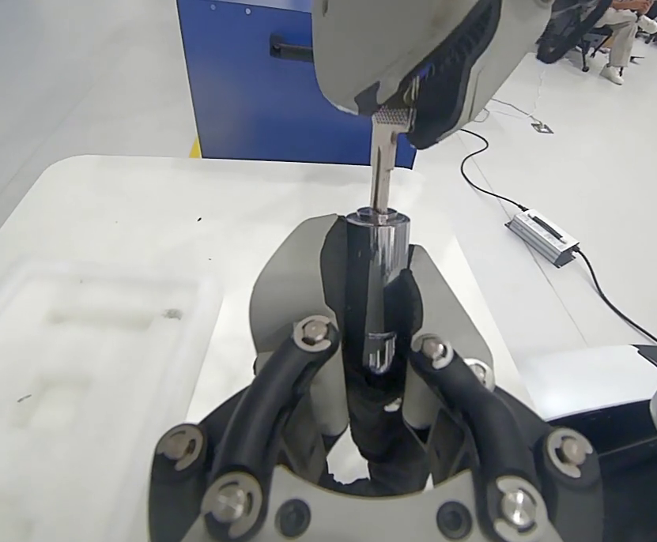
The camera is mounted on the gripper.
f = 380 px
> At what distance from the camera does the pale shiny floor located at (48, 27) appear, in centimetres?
~260.5 centimetres
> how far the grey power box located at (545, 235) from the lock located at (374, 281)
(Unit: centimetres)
~157.5 centimetres
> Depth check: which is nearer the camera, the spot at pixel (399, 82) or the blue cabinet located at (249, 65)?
The spot at pixel (399, 82)
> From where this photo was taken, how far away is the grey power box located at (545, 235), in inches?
~55.9 inches
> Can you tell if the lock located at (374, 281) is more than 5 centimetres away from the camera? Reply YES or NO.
YES
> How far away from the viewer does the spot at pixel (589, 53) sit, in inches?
~143.1 inches
